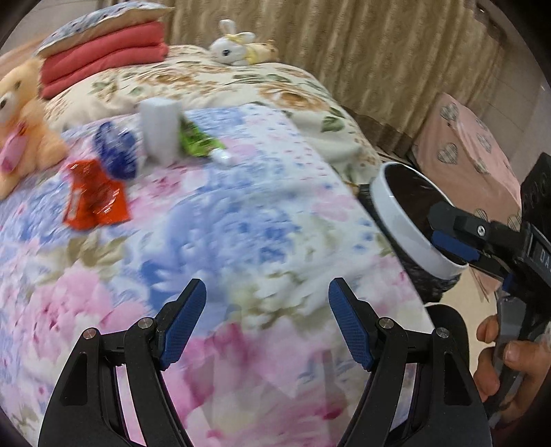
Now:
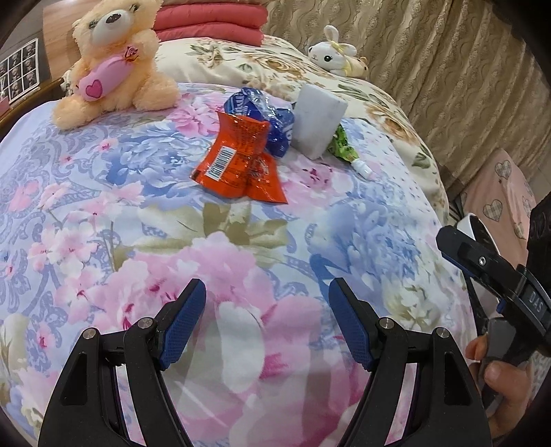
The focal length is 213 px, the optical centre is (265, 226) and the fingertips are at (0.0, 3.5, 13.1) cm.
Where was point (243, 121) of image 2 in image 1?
[77, 167]
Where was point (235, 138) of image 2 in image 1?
[78, 180]
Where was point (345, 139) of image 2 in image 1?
[199, 134]
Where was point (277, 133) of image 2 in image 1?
[119, 159]
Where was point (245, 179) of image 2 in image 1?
[89, 212]
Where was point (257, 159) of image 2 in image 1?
[103, 189]
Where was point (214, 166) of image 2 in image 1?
[71, 209]
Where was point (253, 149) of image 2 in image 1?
[91, 184]
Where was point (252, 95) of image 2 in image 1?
[105, 130]
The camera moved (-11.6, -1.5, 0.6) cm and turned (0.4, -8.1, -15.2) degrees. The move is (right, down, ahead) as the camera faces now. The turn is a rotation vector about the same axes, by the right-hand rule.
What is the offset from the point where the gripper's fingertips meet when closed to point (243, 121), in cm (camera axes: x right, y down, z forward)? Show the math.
Match in image 1: (77, 167)
Lens distortion: too large to triangulate
Depth ~ 15.1 cm
Right of the camera ~ -1.6 cm
Down from the camera ~ -8.1 cm
Offset = (right, down, depth) - fingertips = (-1.6, -8.1, 15.1) - (0.0, 3.5, 13.1) = (-1.6, -11.6, 2.0) cm
Would closing now pinch that exact spot? no
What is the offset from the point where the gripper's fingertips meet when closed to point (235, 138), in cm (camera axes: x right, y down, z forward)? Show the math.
Match in image 1: (78, 180)
Lens distortion: too large to triangulate
Depth ~ 16.0 cm
Right of the camera ~ -2.4 cm
Down from the camera ~ -7.0 cm
Offset = (right, down, depth) - fingertips = (-2.4, -7.0, 16.0) - (0.0, 3.5, 13.1) = (-2.4, -10.5, 2.9) cm
Would closing now pinch that exact spot? no
